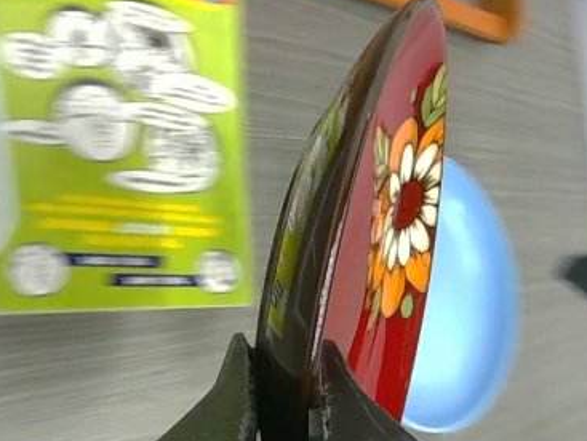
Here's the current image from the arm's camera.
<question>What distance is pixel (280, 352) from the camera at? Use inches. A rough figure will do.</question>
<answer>about 4 inches</answer>
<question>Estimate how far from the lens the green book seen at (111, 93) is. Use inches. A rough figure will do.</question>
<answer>about 12 inches</answer>
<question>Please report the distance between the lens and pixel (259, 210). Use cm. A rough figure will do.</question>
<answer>about 38 centimetres</answer>
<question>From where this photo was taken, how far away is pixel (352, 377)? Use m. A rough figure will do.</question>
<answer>about 0.11 metres</answer>
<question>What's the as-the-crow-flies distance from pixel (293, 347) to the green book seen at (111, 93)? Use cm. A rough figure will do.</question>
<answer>about 23 centimetres</answer>
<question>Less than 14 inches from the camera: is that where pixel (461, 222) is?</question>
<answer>no</answer>
